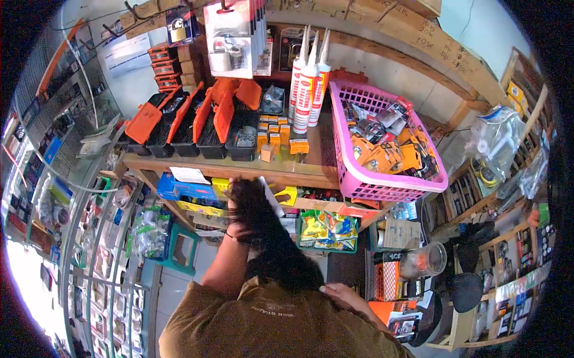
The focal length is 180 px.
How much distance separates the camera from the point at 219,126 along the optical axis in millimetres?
392

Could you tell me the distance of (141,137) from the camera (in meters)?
0.41

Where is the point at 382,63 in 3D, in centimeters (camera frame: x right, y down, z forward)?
(38.9, -45.2, 50.4)

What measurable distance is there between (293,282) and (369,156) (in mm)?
388

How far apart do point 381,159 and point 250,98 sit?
0.43 metres

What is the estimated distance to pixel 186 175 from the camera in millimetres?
511

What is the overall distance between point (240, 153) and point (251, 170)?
0.06 m

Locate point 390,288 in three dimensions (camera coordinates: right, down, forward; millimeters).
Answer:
(500, 482, 622)

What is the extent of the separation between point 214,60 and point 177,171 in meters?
0.40

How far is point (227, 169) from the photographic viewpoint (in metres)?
0.50

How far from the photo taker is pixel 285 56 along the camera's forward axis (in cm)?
56.0

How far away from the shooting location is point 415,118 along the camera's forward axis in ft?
1.52

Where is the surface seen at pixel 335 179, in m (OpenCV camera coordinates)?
(0.154, -0.008, 0.497)

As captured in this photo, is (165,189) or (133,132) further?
(165,189)

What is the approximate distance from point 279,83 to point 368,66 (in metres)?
0.36

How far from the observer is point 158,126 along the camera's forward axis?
0.48 metres

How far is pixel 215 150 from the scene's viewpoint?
1.529 feet

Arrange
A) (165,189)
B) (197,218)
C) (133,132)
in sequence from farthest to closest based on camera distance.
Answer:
(197,218), (165,189), (133,132)

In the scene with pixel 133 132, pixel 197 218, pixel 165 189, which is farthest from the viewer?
pixel 197 218

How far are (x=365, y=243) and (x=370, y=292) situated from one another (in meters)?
0.26

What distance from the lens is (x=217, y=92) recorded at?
434 millimetres
